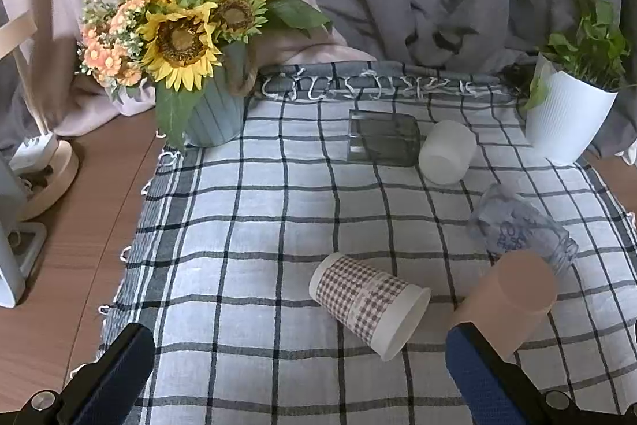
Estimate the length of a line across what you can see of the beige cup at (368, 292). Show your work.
Real span: about 5.6 cm
Edge pixels: (349, 329), (381, 270)
Span in the image = sqrt((381 - 349)^2 + (329 - 270)^2) = 67 px
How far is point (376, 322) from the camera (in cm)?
26.6
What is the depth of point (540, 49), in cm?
35.0
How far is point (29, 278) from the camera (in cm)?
38.2
